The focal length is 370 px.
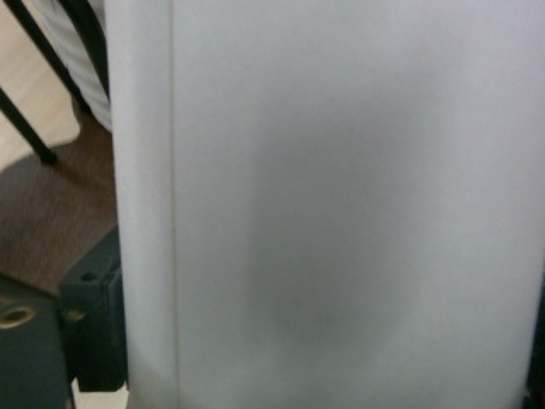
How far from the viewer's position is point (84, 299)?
0.066 meters

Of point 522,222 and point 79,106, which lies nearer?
point 522,222

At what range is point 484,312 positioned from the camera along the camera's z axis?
0.058 meters

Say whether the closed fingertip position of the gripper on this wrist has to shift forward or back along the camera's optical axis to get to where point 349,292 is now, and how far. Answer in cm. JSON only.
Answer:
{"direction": "back", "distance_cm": 5.8}

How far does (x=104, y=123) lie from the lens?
205mm

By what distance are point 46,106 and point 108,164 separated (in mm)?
69

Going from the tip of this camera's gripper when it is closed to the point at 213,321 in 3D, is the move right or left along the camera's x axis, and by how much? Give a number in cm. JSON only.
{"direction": "left", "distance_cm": 1.7}

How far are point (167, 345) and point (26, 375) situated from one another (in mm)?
19

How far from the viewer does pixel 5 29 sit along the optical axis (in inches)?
9.87

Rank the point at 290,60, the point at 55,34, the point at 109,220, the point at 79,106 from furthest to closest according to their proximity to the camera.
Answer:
the point at 79,106, the point at 109,220, the point at 55,34, the point at 290,60

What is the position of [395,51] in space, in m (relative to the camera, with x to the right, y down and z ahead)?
(0.016, -0.020, 0.048)

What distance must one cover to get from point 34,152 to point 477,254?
0.669 ft

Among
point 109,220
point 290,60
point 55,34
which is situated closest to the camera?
point 290,60

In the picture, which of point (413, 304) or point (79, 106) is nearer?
point (413, 304)

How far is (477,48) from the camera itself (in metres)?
0.049

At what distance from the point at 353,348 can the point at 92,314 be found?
46mm

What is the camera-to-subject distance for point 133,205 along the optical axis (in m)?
0.055

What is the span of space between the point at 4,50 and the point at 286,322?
28.6 cm

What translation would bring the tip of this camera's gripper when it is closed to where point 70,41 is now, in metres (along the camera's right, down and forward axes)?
(-0.092, -0.075, 0.038)

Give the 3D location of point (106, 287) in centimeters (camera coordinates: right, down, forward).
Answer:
(-3.0, 1.5, 6.5)

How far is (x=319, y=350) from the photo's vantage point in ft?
0.191

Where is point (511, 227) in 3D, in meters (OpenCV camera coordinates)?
(0.036, 0.003, 0.055)

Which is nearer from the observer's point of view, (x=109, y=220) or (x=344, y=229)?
(x=344, y=229)

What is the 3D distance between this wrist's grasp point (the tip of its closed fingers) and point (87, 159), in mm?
142

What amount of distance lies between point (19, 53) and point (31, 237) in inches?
5.63

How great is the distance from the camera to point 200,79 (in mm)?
49

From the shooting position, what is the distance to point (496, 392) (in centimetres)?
6.3
